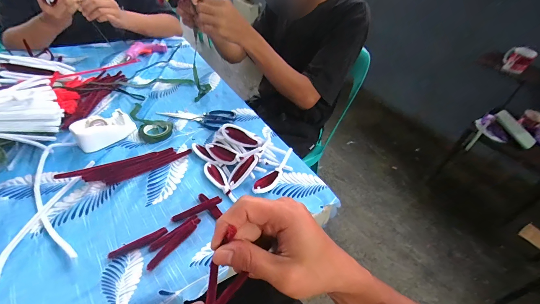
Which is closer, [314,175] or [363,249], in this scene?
[314,175]

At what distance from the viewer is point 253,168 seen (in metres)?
0.45

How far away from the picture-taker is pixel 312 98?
696 millimetres

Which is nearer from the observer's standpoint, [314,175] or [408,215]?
[314,175]

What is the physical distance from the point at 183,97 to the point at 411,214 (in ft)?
4.10

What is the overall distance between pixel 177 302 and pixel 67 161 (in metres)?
0.33

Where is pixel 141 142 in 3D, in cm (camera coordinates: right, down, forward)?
(-25.6, -2.0, 49.7)

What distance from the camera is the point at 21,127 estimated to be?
0.45 m

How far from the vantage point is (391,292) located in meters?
0.30

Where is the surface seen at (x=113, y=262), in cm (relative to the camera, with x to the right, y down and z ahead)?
(-20.0, 14.1, 31.8)

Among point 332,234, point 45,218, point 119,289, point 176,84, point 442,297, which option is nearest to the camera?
point 119,289

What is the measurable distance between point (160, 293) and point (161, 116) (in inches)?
15.49

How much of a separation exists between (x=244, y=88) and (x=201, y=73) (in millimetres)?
1504

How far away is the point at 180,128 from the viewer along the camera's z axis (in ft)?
1.79

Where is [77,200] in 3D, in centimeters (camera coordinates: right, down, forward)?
(-29.8, 7.5, 38.5)

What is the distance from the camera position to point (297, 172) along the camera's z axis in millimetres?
467

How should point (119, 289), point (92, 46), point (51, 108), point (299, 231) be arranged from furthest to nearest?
point (92, 46)
point (51, 108)
point (119, 289)
point (299, 231)

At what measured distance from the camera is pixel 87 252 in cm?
32.5

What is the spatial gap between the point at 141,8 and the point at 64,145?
741 millimetres

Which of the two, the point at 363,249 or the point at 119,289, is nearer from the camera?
the point at 119,289

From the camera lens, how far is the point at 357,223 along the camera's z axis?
1.27 m

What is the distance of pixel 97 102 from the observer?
0.59 metres

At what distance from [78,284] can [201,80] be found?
0.56 meters
